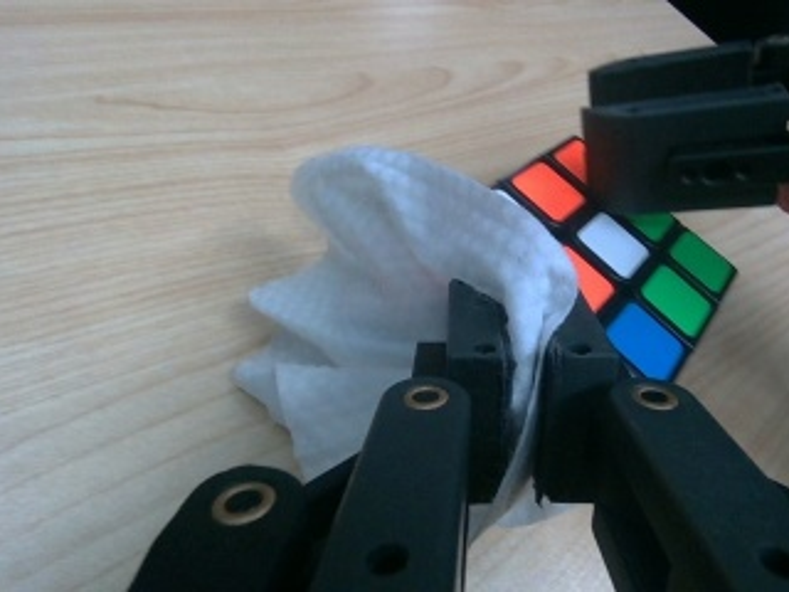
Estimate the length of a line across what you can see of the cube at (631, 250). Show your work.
Physical size ≈ 5.7 cm
Opposite edges: (555, 147), (697, 339)
Size in pixels = √((697 − 555)² + (339 − 147)²) = 239 px
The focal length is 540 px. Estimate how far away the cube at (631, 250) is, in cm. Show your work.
Distance from the camera = focal length × physical size / size in pixels = 540 × 5.7 / 239 = 12.9 cm
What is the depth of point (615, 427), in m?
0.068
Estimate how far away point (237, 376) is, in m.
0.129
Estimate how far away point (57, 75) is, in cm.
16.4
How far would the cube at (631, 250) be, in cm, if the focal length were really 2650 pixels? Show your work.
Distance from the camera = focal length × physical size / size in pixels = 2650 × 5.7 / 239 = 63.2 cm
